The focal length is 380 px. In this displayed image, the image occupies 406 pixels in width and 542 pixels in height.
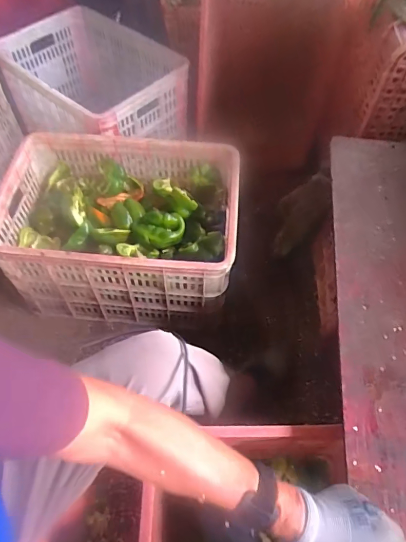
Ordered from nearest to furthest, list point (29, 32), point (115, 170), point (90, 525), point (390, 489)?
point (390, 489) → point (90, 525) → point (115, 170) → point (29, 32)

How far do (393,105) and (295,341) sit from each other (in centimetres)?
57.4

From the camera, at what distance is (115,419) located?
1.080ft

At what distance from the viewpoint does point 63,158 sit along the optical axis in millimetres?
1031

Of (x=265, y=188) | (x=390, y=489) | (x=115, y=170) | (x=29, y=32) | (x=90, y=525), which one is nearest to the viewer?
(x=390, y=489)

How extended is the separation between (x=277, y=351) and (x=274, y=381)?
74 millimetres

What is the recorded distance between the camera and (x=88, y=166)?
104.2 cm

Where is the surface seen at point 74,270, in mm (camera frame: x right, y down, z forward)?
(-271, 0, 792)

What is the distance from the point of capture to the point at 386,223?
2.282ft

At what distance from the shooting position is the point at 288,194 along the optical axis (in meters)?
1.084

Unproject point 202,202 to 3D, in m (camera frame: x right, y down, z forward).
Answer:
(-0.002, -0.171, 0.972)

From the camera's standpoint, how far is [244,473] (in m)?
0.354

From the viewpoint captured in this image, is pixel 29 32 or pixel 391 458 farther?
pixel 29 32

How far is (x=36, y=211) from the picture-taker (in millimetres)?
963

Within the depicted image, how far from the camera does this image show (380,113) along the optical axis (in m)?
0.913

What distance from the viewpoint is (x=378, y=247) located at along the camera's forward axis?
66.0 centimetres

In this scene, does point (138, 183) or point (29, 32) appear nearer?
point (138, 183)

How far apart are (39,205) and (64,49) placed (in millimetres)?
1202

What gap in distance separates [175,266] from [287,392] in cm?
41.1

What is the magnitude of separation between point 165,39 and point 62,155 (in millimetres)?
1127

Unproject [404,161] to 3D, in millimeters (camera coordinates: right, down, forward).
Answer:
(405, -219, 802)

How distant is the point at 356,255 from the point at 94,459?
50.8cm

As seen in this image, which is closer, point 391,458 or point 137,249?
point 391,458
